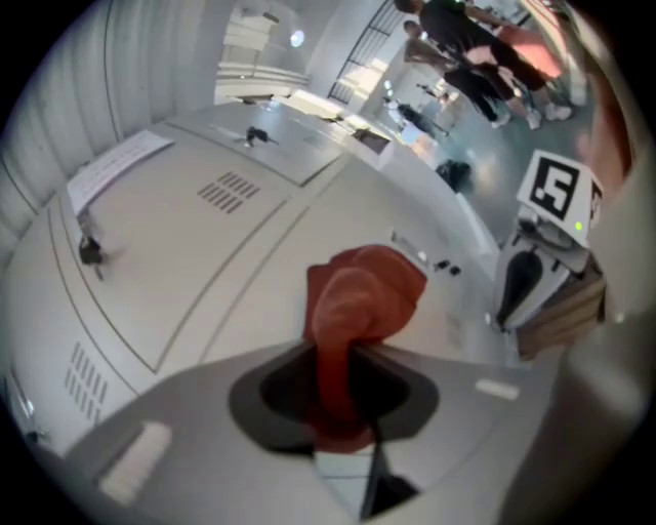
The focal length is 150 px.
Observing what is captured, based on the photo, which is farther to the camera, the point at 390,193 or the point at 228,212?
the point at 390,193

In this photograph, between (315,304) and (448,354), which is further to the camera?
(448,354)

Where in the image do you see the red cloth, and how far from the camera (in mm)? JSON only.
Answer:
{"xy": [364, 291], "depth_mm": 103}

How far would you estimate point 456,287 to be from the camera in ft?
1.022

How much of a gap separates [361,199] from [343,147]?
261mm

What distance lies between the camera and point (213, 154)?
19.3cm

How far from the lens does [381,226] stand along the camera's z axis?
27.9 cm

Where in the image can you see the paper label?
[114, 165]

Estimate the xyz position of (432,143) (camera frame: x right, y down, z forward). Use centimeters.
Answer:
(244.7, -285.9, 272.0)

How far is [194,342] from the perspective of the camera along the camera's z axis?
0.096m

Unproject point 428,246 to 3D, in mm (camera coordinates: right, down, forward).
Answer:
(239, -39, 333)

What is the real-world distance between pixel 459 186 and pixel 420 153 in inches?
103.55

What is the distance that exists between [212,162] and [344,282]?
273 millimetres

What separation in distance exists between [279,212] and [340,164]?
0.789 feet

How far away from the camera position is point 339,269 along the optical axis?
0.372ft

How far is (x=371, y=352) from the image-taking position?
0.250 ft

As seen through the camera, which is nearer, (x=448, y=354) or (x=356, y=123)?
(x=448, y=354)

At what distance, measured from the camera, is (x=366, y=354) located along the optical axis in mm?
75

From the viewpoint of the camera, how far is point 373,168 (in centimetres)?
41.6

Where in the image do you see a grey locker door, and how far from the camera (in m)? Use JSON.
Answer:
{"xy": [195, 276], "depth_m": 0.119}
